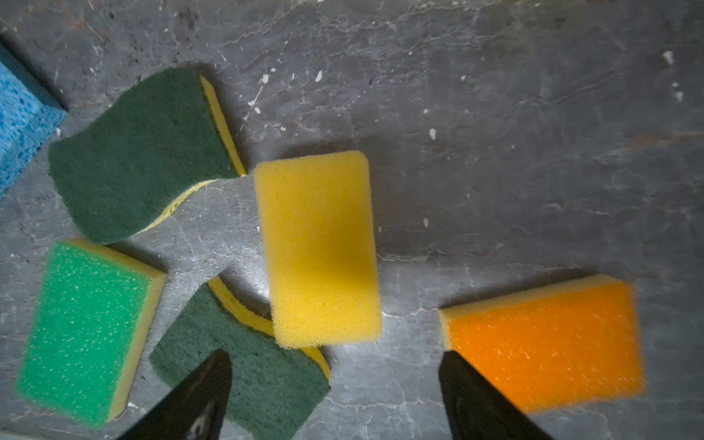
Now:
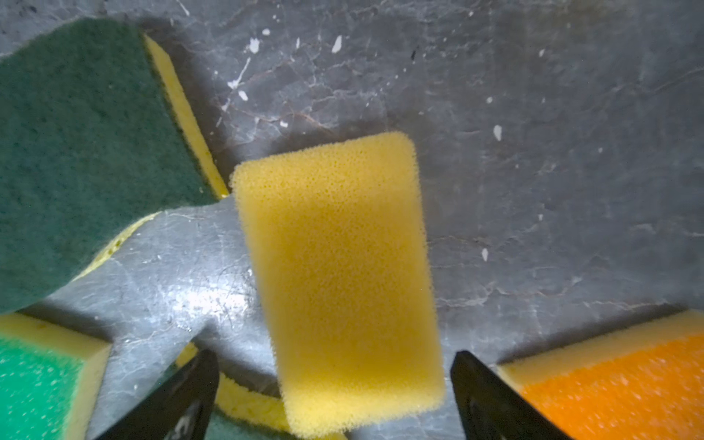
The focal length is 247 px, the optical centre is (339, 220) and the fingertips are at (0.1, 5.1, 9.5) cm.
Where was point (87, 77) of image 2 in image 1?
[168, 101]
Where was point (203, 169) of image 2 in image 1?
[230, 156]
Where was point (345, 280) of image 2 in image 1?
[318, 243]
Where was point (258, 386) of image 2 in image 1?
[261, 312]
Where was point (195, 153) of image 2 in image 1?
[226, 146]
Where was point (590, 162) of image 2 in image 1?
[505, 156]
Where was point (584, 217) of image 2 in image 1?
[503, 196]
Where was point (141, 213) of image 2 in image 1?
[193, 181]
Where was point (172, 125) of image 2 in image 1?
[214, 128]
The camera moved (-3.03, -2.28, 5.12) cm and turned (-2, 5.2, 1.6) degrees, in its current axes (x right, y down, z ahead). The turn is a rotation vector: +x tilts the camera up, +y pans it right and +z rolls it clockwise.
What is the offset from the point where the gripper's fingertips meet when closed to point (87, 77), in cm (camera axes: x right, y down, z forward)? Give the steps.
In image 1: (168, 101)
Lens distortion: small
With the camera's turn undone = (168, 101) rotated by (2, -5.2, -1.6) degrees = (125, 87)
Shift in x = 125 - 87 = 38 px
Pixels from centre = 125 - 339 = -214 px
Depth = (focal length · move right - pixels from centre · move ahead) / shift = (247 · (-3.03) - (-214) · 5.12) / 38 = (-748.41 - (-1095.68)) / 38 = 347.27 / 38 = 9.1 cm
Right of the camera ≈ -9.3 cm
Down from the camera ≈ -4.9 cm
Offset = (right, down, depth) - fingertips = (-9.3, -4.9, 9.1) - (0.1, 5.1, 9.5) = (-9.4, -10.0, -0.4) cm
Would closing now pinch that exact spot? no
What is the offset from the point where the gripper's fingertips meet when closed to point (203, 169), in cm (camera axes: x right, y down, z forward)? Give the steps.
In image 1: (230, 156)
Lens distortion: small, but non-square pixels can throw off triangulation
Estimated depth ≈ 9.9 cm
Right of the camera ≈ -5.4 cm
Down from the camera ≈ -1.9 cm
Offset = (right, down, depth) - fingertips = (-5.4, -1.9, 9.9) - (0.1, 5.1, 9.5) = (-5.5, -7.0, 0.4) cm
Would closing now pinch that exact spot? no
